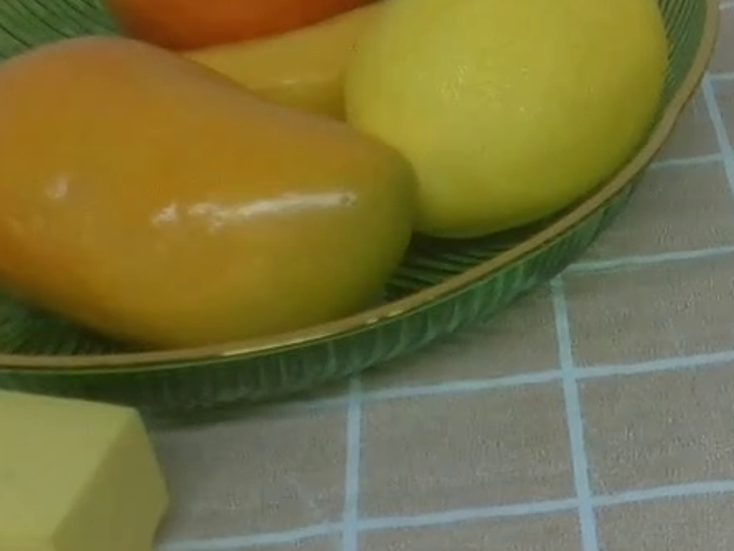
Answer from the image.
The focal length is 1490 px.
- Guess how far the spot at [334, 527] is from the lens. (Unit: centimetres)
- 30.5cm
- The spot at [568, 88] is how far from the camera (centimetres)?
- 32.9cm
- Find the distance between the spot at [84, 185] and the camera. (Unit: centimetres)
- 31.2cm
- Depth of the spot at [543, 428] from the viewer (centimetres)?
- 31.8cm
